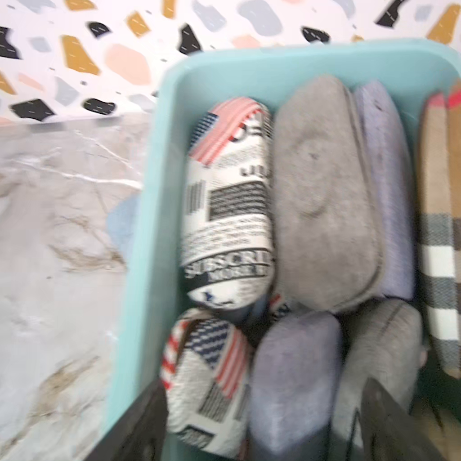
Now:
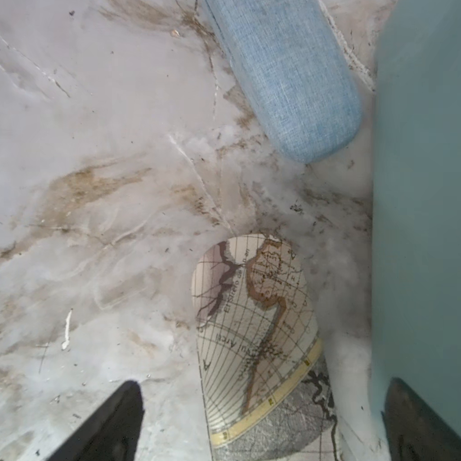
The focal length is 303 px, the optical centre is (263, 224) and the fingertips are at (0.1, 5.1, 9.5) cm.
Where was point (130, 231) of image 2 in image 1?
[87, 402]
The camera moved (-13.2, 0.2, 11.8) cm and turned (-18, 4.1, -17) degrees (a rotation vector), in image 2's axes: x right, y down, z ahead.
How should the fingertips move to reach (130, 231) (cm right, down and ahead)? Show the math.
Match in image 1: (87, 402)
Lens distortion: small
Without the rotation = (87, 402) rotated by (18, -4.1, 17) degrees = (47, 241)
Shift in x = 47 - 130 = -83 px
Pixels from centre = 47 - 263 = -216 px
Depth = (focal length * move right - pixels from centre * move ahead) / shift = (303 * (-13.2) - (-216) * 11.8) / (-83) = (-3999.6 - (-2548.8)) / (-83) = -1450.8 / (-83) = 17.5 cm
Right of the camera = (x - centre x) * depth / focal length = (130 - 263) * 17.5 / 303 = -7.7 cm
Down from the camera = (y - centre y) * depth / focal length = (231 - 224) * 17.5 / 303 = 0.4 cm
Offset = (right, down, depth) - fingertips = (-7.7, 0.4, 17.5) - (0.1, 5.1, 9.5) = (-7.8, -4.7, 8.0) cm
Between the fingers? no
